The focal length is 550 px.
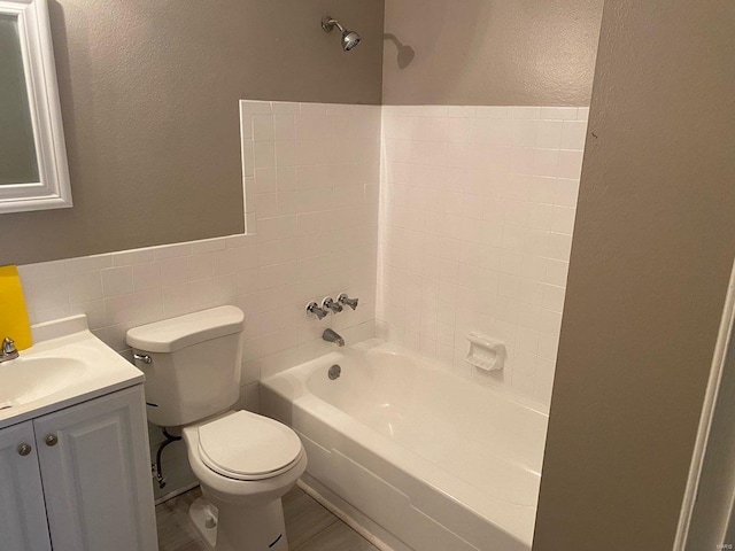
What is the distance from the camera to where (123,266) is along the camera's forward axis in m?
2.01

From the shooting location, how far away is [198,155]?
6.97 feet

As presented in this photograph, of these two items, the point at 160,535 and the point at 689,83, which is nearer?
the point at 689,83

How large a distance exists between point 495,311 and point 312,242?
90 cm

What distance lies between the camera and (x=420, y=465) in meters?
1.98

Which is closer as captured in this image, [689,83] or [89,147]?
[689,83]

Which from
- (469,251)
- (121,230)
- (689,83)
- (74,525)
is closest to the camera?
(689,83)

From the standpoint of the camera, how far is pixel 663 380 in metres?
0.63

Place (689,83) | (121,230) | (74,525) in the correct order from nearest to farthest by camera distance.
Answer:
(689,83) < (74,525) < (121,230)

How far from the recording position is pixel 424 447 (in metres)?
2.57

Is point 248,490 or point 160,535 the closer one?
point 248,490

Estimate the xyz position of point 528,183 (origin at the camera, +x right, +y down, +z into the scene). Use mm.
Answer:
(661, -379, 2246)

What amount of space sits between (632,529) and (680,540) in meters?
0.13

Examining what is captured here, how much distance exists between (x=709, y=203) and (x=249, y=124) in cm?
196

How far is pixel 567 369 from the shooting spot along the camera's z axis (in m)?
0.73

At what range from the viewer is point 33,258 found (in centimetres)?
180

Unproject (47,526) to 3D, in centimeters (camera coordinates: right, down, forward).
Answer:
(-89, 70, 153)

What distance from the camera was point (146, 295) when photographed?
6.85ft

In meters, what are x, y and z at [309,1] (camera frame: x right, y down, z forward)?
(-0.25, -1.16, 2.32)

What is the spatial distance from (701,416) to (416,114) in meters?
2.21

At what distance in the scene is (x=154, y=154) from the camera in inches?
79.0

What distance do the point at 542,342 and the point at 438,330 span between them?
56 cm

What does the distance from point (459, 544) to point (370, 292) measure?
142 cm
